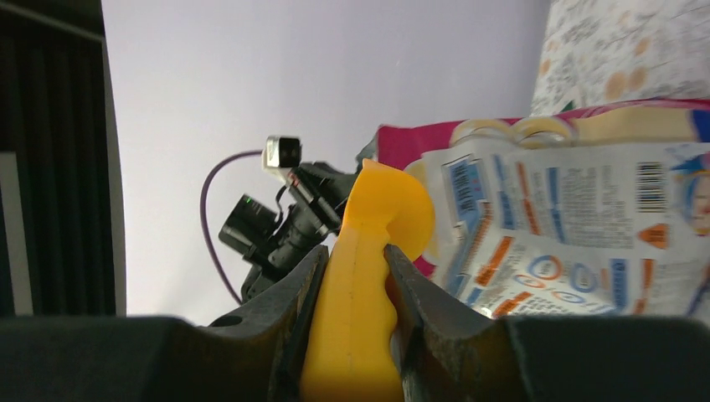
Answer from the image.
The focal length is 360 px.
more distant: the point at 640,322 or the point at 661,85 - The point at 661,85
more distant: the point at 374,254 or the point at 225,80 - The point at 225,80
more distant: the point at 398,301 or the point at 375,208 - The point at 375,208
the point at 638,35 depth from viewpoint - 0.447 m
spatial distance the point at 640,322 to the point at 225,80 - 0.898 m
